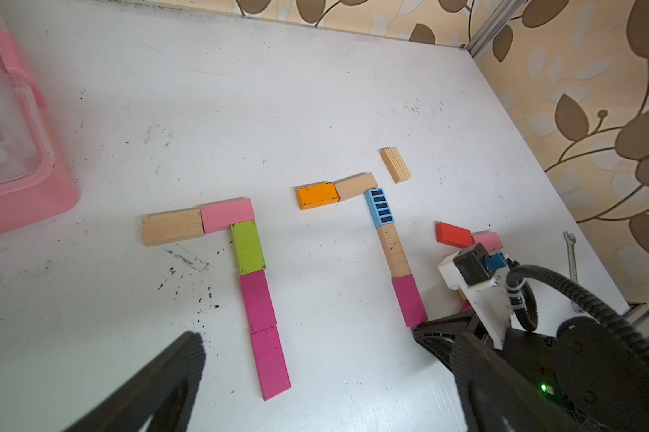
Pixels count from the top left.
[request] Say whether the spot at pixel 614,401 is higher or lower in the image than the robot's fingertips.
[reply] In the image, the spot at pixel 614,401 appears lower than the robot's fingertips.
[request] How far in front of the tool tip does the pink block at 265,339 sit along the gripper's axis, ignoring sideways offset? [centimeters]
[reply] It's 12.4 centimetres.
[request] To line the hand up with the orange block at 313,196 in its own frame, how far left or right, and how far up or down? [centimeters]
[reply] It's 2.3 centimetres to the left and 7.6 centimetres down in the gripper's frame.
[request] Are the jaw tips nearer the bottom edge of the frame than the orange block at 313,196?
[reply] Yes.
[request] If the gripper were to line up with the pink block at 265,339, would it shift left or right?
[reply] Left, judging by the image.
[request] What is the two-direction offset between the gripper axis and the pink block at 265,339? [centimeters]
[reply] The alignment correction needed for the pink block at 265,339 in the end effector's frame is 7.0 centimetres to the left and 16.5 centimetres down.
